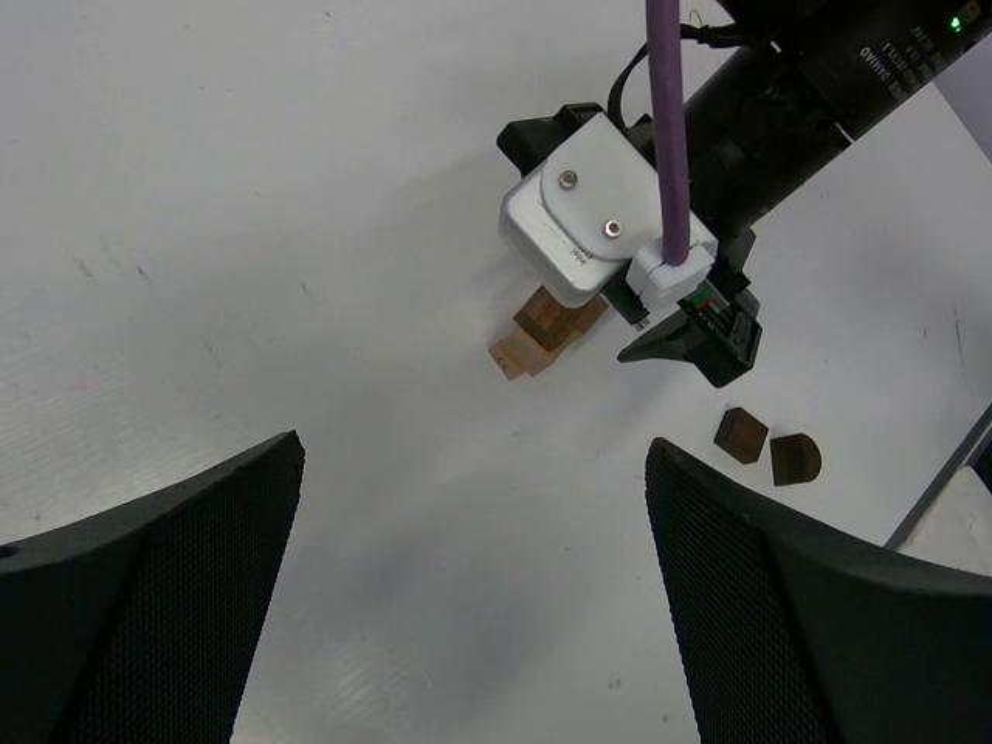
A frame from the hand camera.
[request] Tell me which way, left or right, the TCP should go for the dark brown block at (x=741, y=434). Use a full sentence.
[reply] The side of the gripper that the dark brown block at (x=741, y=434) is on is the right.
[request] How far forward along the gripper's pointing direction does the dark brown block at (x=741, y=434) sit relative to the gripper's fingertips? (in cm) Use a full sentence.
[reply] In the gripper's forward direction, the gap from the tips to the dark brown block at (x=741, y=434) measures 16.2cm.
